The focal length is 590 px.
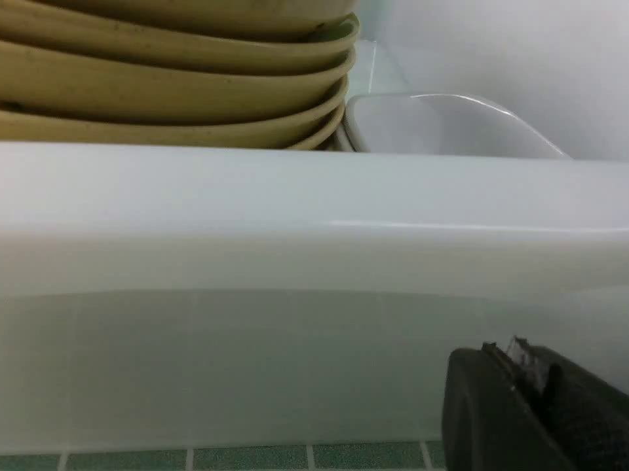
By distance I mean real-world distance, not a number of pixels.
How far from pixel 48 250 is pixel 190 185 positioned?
3.1cm

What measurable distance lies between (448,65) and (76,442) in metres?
0.380

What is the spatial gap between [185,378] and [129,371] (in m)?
0.016

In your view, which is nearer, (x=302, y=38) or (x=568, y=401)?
(x=568, y=401)

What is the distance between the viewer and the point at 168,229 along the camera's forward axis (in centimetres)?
11.3

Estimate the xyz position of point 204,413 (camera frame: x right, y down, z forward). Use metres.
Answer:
(-0.034, 0.055, 0.182)

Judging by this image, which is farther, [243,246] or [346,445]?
[346,445]

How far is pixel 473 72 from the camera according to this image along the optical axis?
42.1 centimetres

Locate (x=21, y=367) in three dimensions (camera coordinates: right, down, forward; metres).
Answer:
(-0.075, 0.034, 0.149)

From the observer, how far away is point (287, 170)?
0.425 ft

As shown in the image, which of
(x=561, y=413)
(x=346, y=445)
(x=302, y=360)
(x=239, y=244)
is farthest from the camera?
(x=346, y=445)

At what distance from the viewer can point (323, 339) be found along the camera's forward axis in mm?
153

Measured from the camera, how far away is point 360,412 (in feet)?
0.638

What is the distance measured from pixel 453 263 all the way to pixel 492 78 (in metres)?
0.299

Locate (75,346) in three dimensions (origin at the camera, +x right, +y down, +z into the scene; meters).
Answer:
(-0.059, 0.028, 0.144)

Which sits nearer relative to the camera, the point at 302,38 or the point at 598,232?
the point at 598,232

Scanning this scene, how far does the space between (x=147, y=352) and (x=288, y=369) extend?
1.56 inches

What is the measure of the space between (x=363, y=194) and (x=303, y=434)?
4.35 inches

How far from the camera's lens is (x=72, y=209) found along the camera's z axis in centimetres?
11.3

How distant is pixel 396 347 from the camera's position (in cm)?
16.1

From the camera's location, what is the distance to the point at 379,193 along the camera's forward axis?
0.127 m

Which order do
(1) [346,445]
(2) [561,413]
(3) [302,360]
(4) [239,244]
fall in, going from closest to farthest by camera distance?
(2) [561,413], (4) [239,244], (3) [302,360], (1) [346,445]

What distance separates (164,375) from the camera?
0.526 ft
